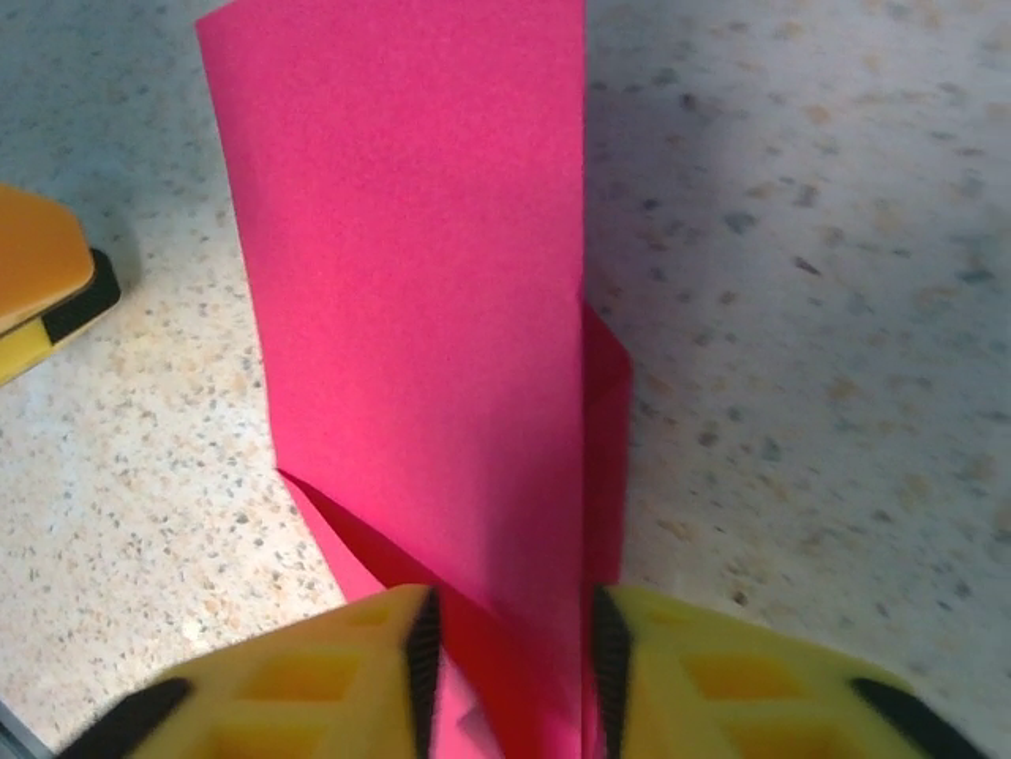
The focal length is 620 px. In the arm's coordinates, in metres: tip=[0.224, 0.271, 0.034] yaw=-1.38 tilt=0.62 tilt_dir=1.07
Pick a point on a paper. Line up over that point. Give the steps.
Paper: pixel (402, 135)
Going straight down, the gripper lands at: (561, 579)
Error right in the image ≈ -0.023 m
Error up in the image ≈ 0.076 m
Image right, in the arm's axes = (cos(yaw), sin(yaw)) = (cos(-1.38), sin(-1.38)) = (0.190, -0.982)
Image up, in the arm's axes = (-sin(yaw), cos(yaw)) = (0.982, 0.190)
Move = error right × image right + error up × image up = -0.023 × (0.190, -0.982) + 0.076 × (0.982, 0.190) = (0.070, 0.037) m
Target = tip + move = (0.224, 0.271) + (0.070, 0.037) = (0.294, 0.308) m
Length of the move = √(0.070² + 0.037²) = 0.079 m
Already lined up (within 0.02 m)? 0.079 ≥ 0.02, so no
